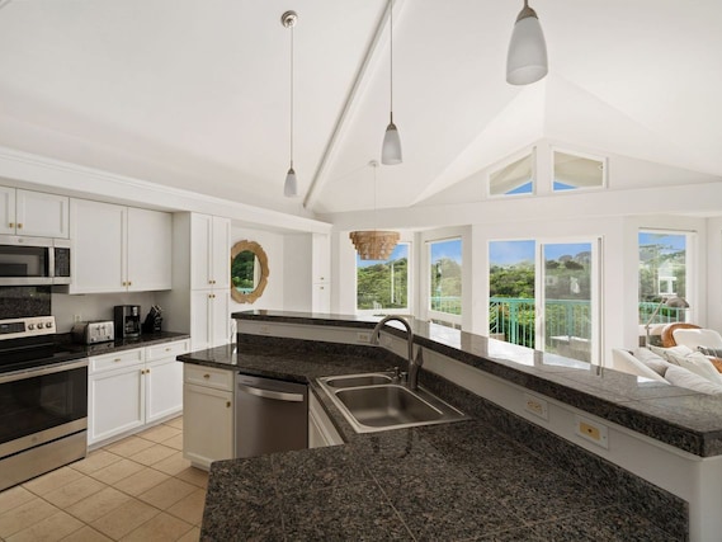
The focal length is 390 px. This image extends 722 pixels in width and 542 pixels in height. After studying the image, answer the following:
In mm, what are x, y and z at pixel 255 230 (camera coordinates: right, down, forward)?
(-1471, -563, 5345)

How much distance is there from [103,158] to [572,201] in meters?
5.18

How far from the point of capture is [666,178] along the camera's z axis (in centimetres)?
464

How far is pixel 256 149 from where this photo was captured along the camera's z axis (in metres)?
3.97

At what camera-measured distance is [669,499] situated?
2.92ft

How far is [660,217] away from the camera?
5.30 meters

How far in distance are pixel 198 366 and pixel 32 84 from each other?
2118mm

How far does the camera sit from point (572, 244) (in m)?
5.17

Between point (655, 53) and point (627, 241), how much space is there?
2.67 metres

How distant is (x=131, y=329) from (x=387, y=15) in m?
3.47

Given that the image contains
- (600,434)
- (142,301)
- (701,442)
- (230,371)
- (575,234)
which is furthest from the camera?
(575,234)

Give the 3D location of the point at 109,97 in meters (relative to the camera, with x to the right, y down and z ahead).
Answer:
(-1.80, -1.24, 2.70)

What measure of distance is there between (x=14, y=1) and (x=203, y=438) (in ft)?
9.12

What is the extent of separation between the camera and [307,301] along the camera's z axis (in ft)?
18.8

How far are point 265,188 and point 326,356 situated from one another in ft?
9.30

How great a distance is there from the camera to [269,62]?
2.87m

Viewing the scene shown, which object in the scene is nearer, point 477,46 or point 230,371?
point 230,371

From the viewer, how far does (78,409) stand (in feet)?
9.44

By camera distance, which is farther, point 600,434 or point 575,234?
point 575,234

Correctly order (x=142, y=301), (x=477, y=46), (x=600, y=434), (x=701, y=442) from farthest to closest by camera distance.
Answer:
(x=142, y=301), (x=477, y=46), (x=600, y=434), (x=701, y=442)

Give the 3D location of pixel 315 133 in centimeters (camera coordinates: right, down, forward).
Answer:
(-48, -141, 399)

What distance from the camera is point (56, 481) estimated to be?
2610mm

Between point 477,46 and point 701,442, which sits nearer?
point 701,442
